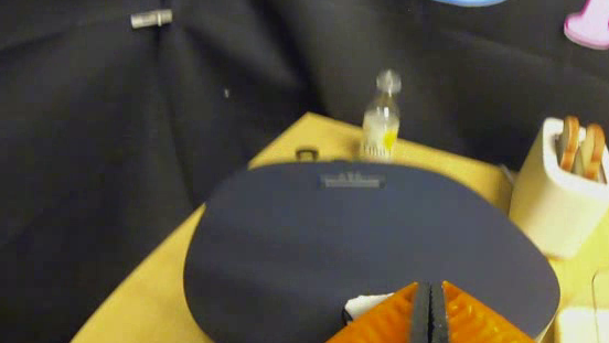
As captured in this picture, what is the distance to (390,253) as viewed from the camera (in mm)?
181

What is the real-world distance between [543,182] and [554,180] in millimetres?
21

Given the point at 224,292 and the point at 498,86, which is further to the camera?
the point at 498,86

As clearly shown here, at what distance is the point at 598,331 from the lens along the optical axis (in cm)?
30.6

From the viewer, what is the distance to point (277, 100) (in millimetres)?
828

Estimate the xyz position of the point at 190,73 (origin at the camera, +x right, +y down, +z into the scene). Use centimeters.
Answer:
(-30.0, -25.9, 82.3)

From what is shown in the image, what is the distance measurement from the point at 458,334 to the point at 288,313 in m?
0.088

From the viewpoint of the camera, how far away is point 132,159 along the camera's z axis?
32.20 inches

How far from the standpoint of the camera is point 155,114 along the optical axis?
2.738ft

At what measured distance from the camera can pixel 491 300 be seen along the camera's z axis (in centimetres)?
14.4

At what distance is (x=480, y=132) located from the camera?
26.18 inches

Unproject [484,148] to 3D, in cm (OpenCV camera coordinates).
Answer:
(38.3, -5.3, 68.0)

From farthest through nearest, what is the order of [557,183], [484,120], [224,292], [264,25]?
[264,25]
[484,120]
[557,183]
[224,292]

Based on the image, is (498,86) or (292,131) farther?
(292,131)

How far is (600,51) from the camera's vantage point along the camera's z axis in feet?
1.491

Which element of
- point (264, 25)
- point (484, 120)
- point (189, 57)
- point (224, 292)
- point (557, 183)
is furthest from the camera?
point (189, 57)

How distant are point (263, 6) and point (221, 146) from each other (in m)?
0.422

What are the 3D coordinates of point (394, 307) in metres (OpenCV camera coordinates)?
(0.031, 0.061, 0.126)

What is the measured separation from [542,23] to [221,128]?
0.800 meters

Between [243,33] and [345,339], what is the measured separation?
77.3 cm

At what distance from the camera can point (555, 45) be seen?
49.7cm

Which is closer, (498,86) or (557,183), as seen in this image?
(557,183)

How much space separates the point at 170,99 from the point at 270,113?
271 mm
